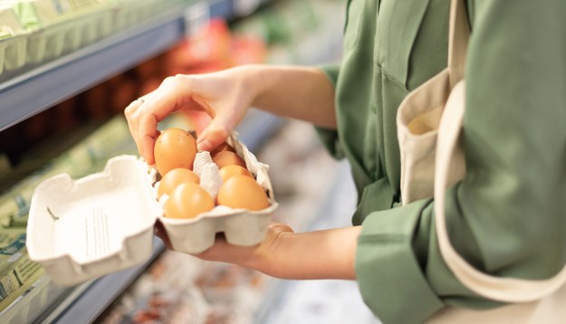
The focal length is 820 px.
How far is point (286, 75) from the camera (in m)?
1.00
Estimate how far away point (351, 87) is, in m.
0.96
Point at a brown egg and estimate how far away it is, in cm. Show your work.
Pixel: (243, 194)
Edge pixels: (219, 189), (268, 199)
Span in pixels = sqrt((268 - 219)^2 + (199 - 189)^2) = 50 px
True span ≈ 4.5 cm
Distance = focal length * true span / span in pixels = 820 * 4.5 / 50 = 73.8 cm
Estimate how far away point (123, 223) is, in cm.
79.7
